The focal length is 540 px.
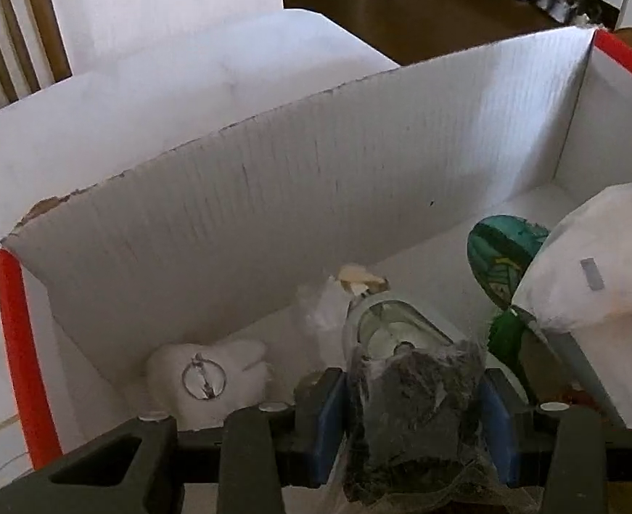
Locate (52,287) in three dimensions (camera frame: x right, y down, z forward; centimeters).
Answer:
(-9.9, 1.1, 18.7)

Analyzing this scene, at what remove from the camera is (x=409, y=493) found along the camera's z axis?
0.417 ft

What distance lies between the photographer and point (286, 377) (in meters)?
0.244

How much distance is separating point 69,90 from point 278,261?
0.971 feet

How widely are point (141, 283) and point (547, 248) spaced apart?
0.153 meters

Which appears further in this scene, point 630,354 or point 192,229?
point 192,229

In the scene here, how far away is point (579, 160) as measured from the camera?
0.909 feet

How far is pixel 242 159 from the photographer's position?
0.197 meters

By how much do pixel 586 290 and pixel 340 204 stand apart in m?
0.116

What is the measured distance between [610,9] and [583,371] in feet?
6.537

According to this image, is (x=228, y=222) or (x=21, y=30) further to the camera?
(x=21, y=30)

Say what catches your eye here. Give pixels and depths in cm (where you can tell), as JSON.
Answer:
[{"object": "metal ring", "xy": [204, 382]}, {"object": "cardboard box", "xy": [289, 173], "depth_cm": 21.2}, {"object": "white table", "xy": [78, 108], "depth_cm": 39.6}]

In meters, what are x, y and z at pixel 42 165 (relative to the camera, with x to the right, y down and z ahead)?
(-0.202, -0.065, 0.358)

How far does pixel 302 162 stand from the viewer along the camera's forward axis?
0.211m

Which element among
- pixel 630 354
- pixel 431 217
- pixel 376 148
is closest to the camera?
pixel 630 354

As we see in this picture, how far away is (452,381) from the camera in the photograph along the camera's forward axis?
13.1 centimetres

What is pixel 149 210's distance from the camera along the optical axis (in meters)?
0.190

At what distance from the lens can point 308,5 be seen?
204.6 centimetres
